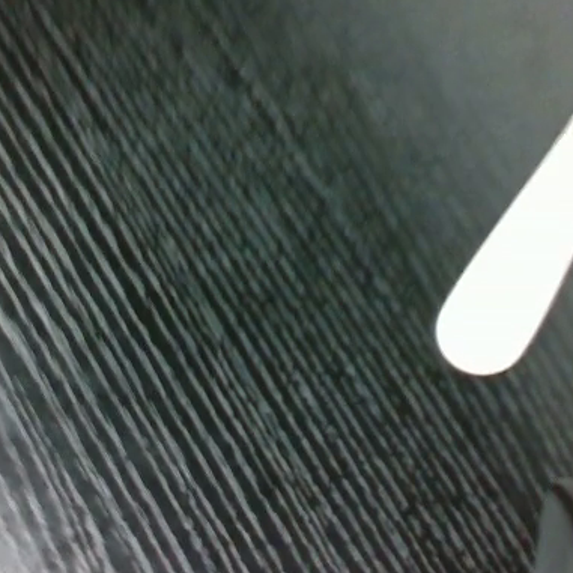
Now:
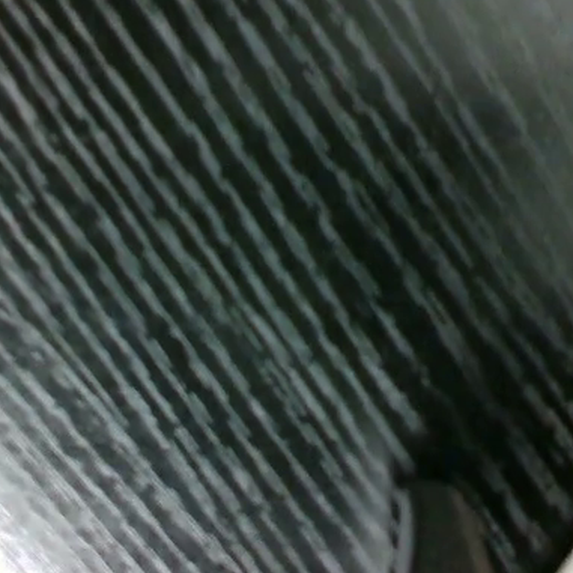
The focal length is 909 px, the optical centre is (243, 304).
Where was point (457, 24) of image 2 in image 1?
out of view
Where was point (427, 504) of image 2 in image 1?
on the gripper
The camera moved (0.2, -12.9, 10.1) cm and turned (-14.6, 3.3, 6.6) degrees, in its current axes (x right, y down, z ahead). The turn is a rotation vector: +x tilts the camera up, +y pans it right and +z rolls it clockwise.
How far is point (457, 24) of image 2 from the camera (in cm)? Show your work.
Same point in image 1: out of view, so can't triangulate
Estimated depth ≈ 12.0 cm
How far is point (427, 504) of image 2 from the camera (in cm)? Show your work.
Same point in image 1: it moves with the camera, so can't triangulate
Estimated depth ≈ 10.6 cm
